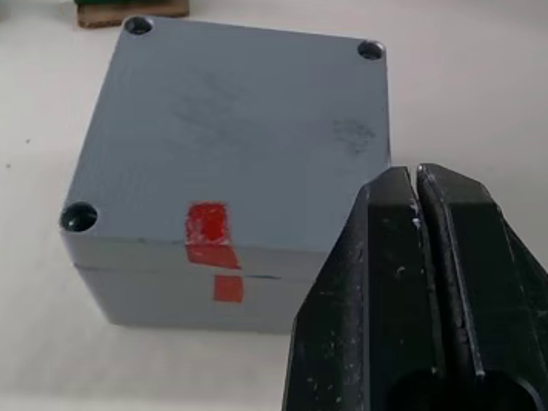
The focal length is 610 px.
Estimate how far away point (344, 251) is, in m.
0.073
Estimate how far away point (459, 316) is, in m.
0.064
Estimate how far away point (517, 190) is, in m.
0.230
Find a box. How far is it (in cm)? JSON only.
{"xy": [225, 171], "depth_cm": 14.8}
